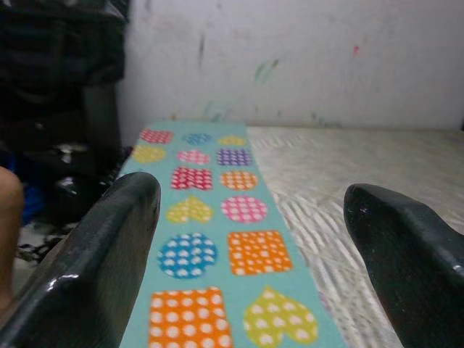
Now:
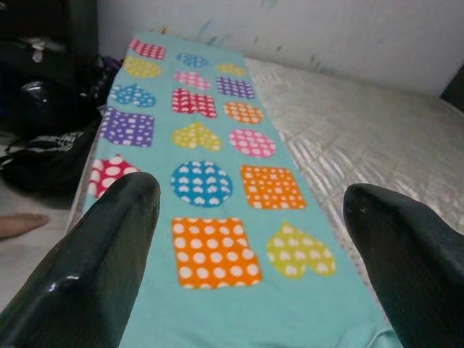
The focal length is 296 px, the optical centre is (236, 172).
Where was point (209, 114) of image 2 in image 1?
[204, 187]
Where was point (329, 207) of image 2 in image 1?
[318, 266]
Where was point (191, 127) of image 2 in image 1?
[184, 202]
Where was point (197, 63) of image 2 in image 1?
[200, 140]
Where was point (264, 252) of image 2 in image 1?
[239, 321]
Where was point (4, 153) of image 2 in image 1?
[42, 242]
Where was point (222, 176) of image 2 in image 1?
[208, 246]
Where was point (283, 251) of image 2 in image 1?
[260, 318]
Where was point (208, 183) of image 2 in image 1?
[193, 254]
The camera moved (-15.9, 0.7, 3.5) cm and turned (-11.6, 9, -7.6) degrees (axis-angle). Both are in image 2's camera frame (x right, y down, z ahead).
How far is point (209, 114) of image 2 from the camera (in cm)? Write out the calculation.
In image 1: (204, 187)
Lens distortion: small
With the camera's turn undone = (204, 187) rotated by (11.6, -9, 7.6) degrees = (157, 119)
Parallax in x = 157 - 209 = -52 px
Pixels from centre = 157 - 236 = -79 px
Depth = (focal length × move right - pixels from centre × move ahead) / parallax = (296 × (-15.9) - (-79) × 3.5) / (-52) = (-4706.4 - (-276.5)) / (-52) = -4429.9 / (-52) = 85.2 cm
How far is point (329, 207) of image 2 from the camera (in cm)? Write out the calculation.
In image 1: (318, 266)
Lens distortion: small
With the camera's turn undone = (318, 266) rotated by (11.6, -9, 7.6) degrees = (259, 208)
Parallax in x = 259 - 329 = -70 px
Pixels from centre = 259 - 236 = 23 px
Depth = (focal length × move right - pixels from centre × move ahead) / parallax = (296 × (-15.9) - 23 × 3.5) / (-70) = (-4706.4 - 80.5) / (-70) = -4786.9 / (-70) = 68.4 cm
